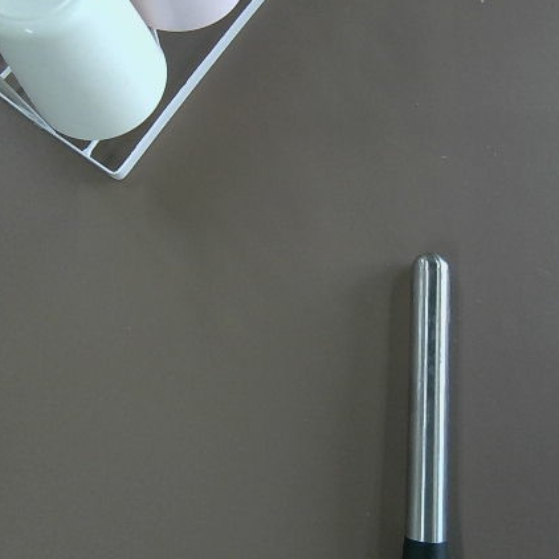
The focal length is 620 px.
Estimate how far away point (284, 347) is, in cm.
39.9
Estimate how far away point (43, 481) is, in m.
0.380
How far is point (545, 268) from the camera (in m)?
0.415
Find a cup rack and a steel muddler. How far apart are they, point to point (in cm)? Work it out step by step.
Cup rack: pixel (180, 98), depth ~ 42.2 cm
Steel muddler: pixel (431, 402), depth ~ 38.2 cm
Difference in the image plane ~ 25.6 cm
Depth difference = 42.2 - 38.2 = 4.0 cm
Distance = sqrt(difference in the image plane**2 + depth difference**2) = sqrt(25.6**2 + 4.0**2) = 25.9 cm
